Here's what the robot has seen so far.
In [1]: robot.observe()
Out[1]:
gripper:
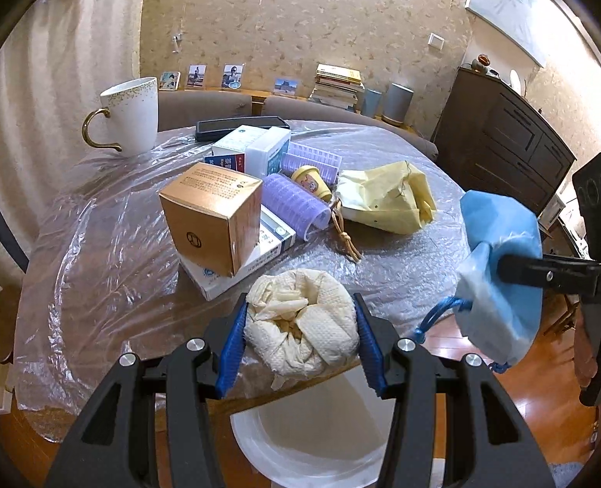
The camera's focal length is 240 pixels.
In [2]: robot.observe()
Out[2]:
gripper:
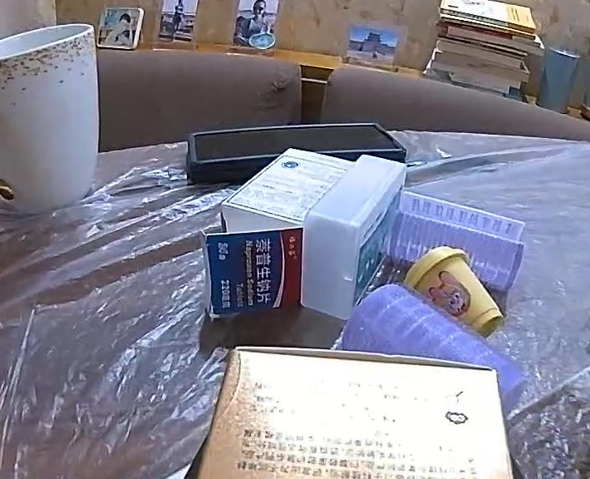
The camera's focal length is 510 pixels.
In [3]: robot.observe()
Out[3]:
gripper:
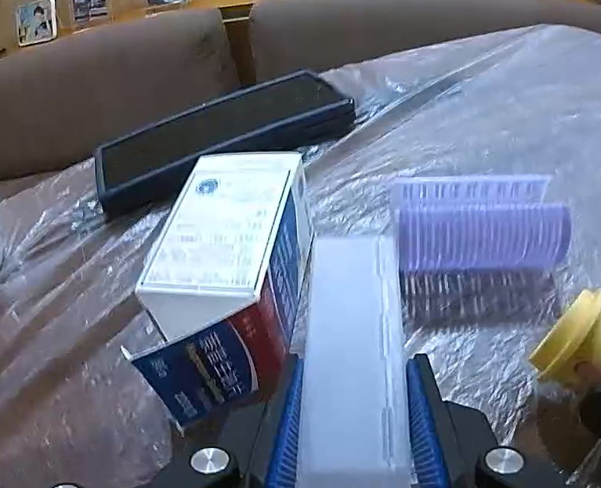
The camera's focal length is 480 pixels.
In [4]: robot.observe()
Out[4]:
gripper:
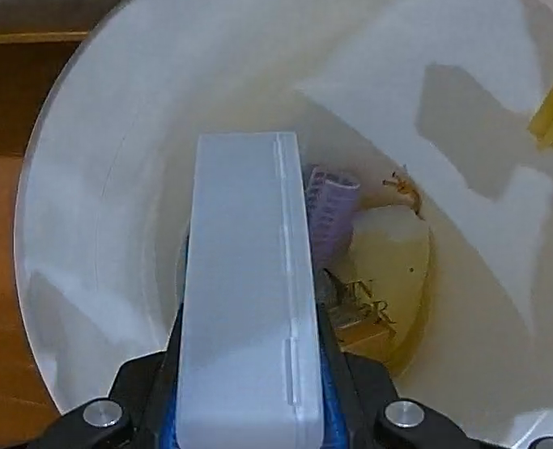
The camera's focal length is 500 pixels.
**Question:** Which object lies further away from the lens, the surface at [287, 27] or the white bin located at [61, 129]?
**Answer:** Farther: the surface at [287, 27]

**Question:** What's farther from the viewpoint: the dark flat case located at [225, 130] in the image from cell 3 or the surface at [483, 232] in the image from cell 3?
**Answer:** It's the dark flat case located at [225, 130] in the image from cell 3.

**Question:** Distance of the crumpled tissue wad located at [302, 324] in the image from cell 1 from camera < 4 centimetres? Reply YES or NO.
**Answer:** NO.

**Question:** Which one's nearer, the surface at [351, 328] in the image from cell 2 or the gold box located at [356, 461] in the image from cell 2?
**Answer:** The gold box located at [356, 461] in the image from cell 2, I think.

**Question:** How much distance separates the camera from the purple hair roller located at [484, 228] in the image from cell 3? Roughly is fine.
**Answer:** The camera is 17 centimetres from the purple hair roller located at [484, 228] in the image from cell 3.

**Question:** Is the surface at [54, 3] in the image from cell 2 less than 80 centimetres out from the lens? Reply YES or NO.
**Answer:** NO.

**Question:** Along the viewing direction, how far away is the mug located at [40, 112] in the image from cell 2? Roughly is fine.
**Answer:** It's roughly 27 centimetres from the lens.

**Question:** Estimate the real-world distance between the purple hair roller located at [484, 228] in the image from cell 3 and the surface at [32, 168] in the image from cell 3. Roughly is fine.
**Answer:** Estimated: 136 centimetres.

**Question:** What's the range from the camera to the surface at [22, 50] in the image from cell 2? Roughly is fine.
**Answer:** That's 30 centimetres.

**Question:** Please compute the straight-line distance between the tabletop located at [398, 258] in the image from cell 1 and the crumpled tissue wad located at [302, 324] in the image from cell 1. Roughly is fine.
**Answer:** Best guess: 17 centimetres.

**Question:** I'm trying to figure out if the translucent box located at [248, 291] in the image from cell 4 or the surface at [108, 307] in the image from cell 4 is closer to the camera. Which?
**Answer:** The translucent box located at [248, 291] in the image from cell 4 is closer to the camera.

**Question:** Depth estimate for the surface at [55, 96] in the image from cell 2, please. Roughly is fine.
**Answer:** It's 27 centimetres away.

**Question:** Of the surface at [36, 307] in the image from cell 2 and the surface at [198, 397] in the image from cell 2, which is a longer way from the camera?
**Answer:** Looks like the surface at [36, 307] in the image from cell 2.

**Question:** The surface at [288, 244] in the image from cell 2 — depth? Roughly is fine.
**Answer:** The camera is 23 centimetres from the surface at [288, 244] in the image from cell 2.

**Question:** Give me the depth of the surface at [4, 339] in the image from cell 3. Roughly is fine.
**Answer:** Roughly 21 centimetres from the viewpoint.

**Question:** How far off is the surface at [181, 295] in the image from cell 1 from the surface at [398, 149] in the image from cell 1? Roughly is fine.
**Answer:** Estimated: 47 centimetres.

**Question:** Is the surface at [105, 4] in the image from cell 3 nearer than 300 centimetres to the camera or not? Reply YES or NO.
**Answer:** YES.

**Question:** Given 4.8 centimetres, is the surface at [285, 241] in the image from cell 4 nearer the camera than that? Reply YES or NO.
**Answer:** NO.

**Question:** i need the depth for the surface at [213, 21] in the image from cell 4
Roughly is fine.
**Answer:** Its depth is about 22 centimetres.

